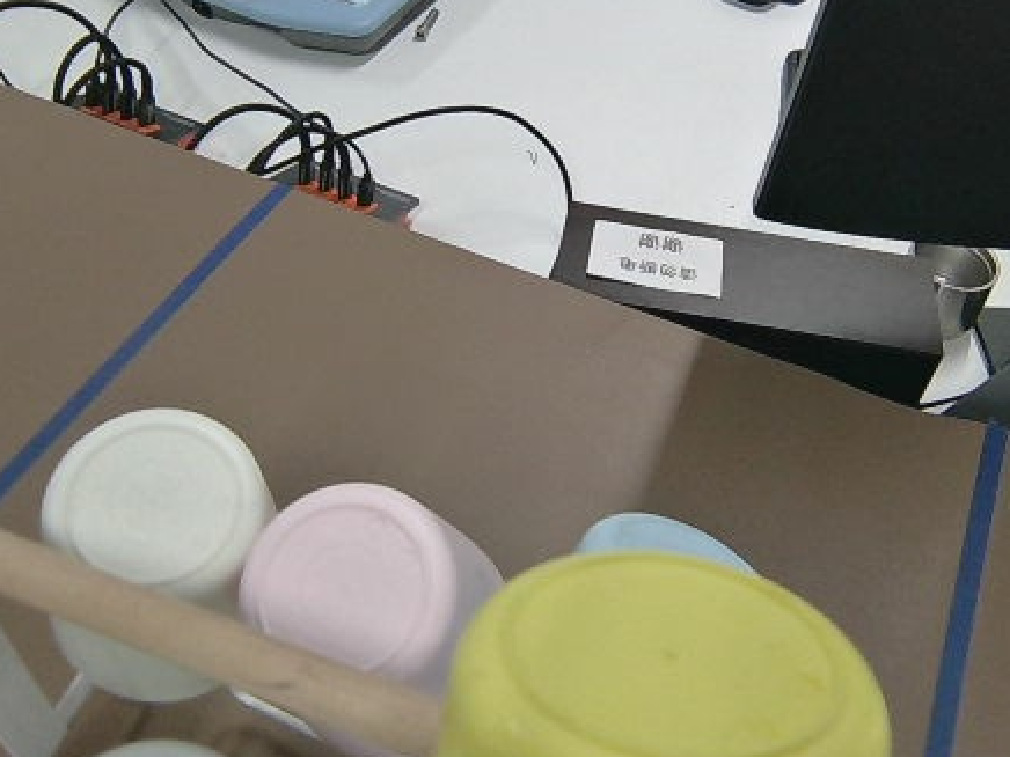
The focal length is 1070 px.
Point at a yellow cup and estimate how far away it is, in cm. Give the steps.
Location: (645, 697)
Edges: (448, 697), (881, 697)
Apparent span = 881 − 448 = 433 px
Actual span ≈ 4.9 cm
Depth = focal length × actual span / apparent span = 1070 × 4.9 / 433 = 12.1 cm
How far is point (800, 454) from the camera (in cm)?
50.7
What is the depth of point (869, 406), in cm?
52.9
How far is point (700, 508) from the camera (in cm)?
48.3
